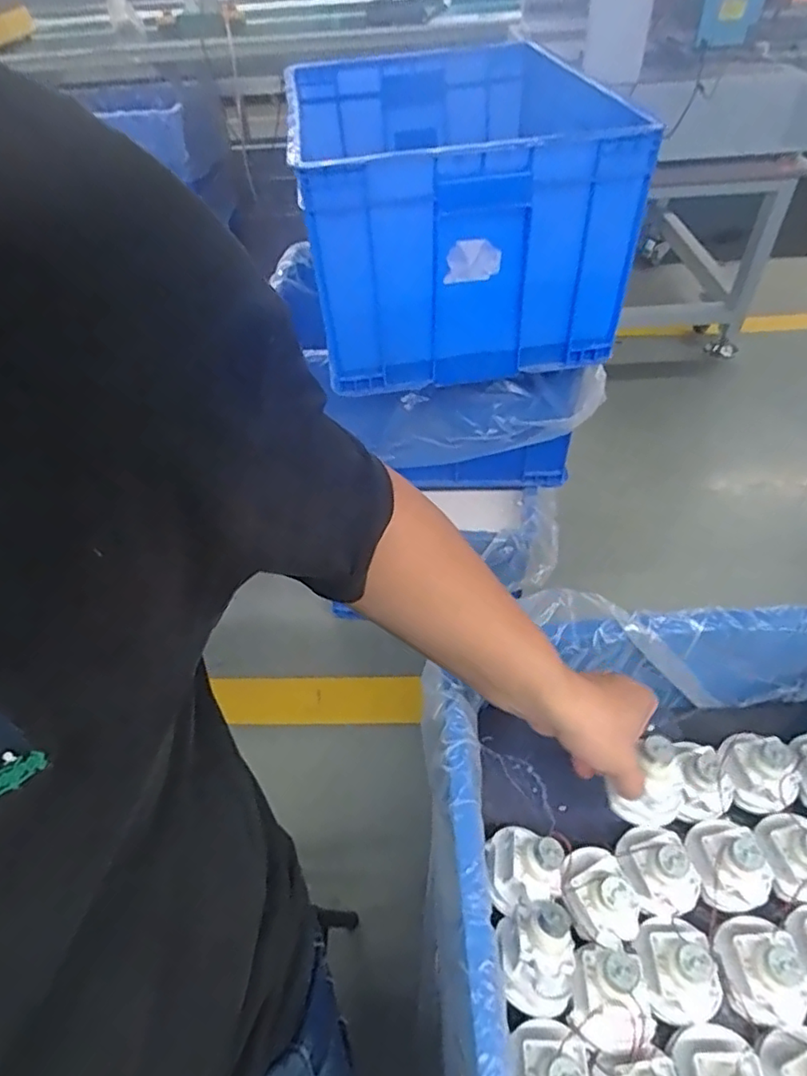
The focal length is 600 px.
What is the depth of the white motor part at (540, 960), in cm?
47.1
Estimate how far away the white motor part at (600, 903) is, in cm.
49.6
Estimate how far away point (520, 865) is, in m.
0.492
